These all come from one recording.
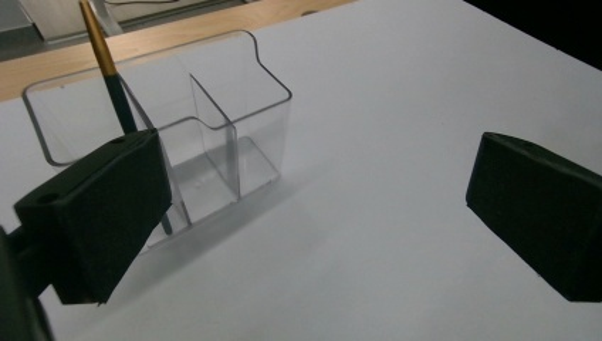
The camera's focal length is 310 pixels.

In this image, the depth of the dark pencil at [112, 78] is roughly 0.165 metres.
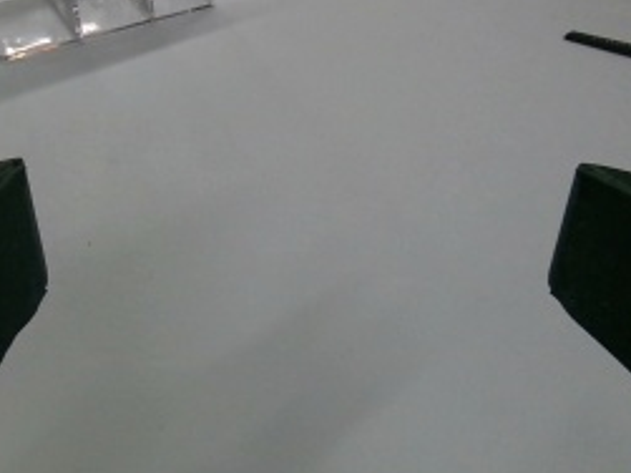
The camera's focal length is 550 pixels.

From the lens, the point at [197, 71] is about 0.275 metres away.
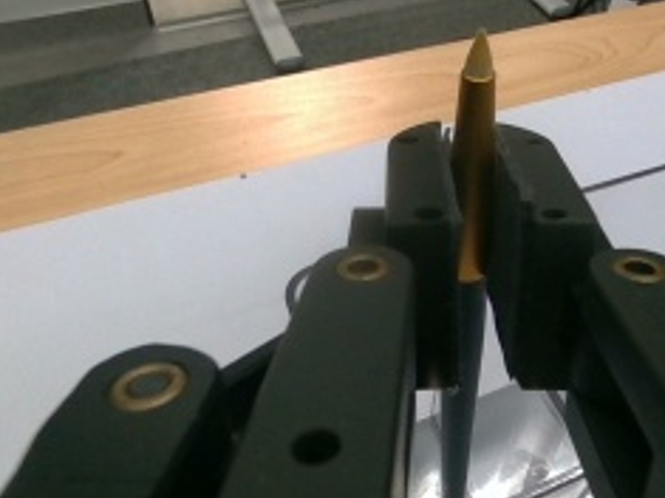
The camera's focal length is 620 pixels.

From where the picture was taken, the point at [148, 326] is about 0.251 metres away.
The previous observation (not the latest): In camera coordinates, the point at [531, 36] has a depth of 0.348 metres.
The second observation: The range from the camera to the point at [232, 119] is 0.256 metres.
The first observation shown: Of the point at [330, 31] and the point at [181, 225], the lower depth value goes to the point at [181, 225].
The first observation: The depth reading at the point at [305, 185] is 0.259 metres.
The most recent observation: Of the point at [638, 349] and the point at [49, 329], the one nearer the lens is the point at [638, 349].
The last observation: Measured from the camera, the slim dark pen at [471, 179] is 0.104 metres away.
